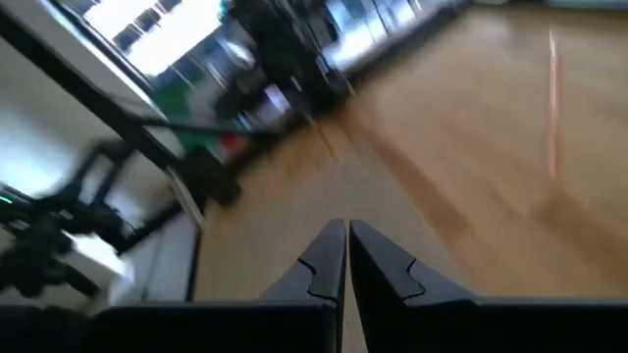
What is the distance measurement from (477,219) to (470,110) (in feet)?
0.606

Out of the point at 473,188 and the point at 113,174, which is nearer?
the point at 473,188

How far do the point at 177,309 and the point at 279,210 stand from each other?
0.514m

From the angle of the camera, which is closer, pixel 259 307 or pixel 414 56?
pixel 259 307

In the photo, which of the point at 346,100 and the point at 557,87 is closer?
the point at 557,87

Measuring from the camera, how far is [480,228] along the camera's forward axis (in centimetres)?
31.6

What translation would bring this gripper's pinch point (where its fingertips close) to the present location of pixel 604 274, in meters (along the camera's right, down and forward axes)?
(0.204, 0.054, 0.128)

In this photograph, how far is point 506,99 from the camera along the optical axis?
16.31 inches

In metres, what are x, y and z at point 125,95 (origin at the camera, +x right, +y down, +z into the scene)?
(-1.339, -0.566, 2.152)

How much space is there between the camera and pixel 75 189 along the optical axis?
746 mm

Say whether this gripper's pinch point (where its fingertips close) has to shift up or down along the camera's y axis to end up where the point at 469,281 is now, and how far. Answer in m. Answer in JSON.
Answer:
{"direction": "down", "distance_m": 0.077}

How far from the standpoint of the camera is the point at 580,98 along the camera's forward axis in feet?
1.153

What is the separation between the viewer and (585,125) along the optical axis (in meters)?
0.326

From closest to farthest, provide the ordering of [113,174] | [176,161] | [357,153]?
[357,153]
[176,161]
[113,174]

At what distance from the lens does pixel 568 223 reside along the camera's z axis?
0.898 ft

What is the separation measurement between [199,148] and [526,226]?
541mm

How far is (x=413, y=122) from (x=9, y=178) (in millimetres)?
2105

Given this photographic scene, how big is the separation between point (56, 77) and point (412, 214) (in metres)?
0.652

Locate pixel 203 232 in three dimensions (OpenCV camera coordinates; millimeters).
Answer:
(-240, 112, 649)

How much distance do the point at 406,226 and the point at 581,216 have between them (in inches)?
6.34

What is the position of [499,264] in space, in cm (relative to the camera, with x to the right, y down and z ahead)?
(16.2, 7.8, 28.4)

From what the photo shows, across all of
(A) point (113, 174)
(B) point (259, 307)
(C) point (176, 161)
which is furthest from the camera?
(A) point (113, 174)

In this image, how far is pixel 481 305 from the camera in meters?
0.037

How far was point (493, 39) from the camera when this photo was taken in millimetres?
520

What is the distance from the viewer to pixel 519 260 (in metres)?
0.277

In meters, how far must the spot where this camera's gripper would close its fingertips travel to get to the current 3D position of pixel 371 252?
0.030

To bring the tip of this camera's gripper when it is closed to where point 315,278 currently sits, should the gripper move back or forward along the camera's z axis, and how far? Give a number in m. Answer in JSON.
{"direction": "back", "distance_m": 0.044}
